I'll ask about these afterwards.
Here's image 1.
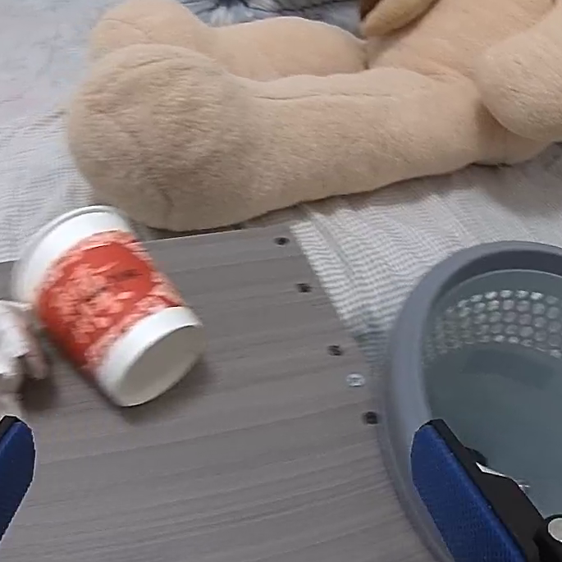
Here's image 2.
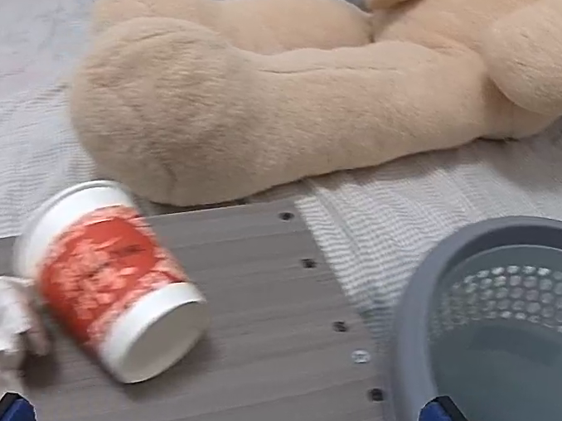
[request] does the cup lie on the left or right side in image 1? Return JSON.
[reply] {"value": "left"}
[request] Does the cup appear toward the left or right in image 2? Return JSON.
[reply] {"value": "left"}
